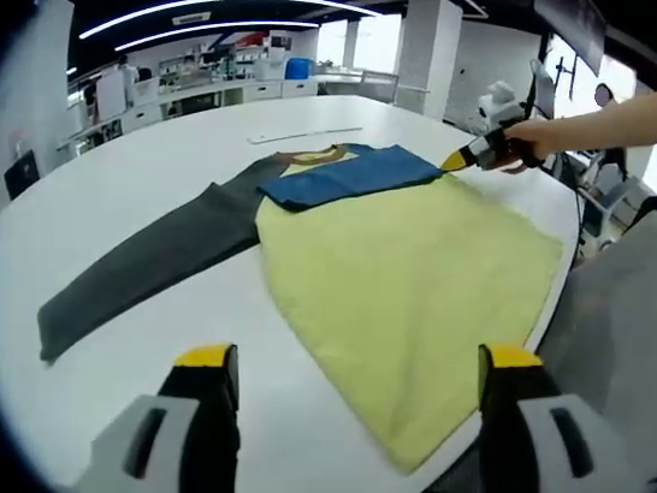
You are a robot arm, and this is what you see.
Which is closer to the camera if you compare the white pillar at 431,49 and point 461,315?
Point 461,315

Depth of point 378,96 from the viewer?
~248.7 centimetres

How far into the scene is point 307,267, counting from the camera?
~23.3 centimetres

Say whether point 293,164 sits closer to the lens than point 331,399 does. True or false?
False

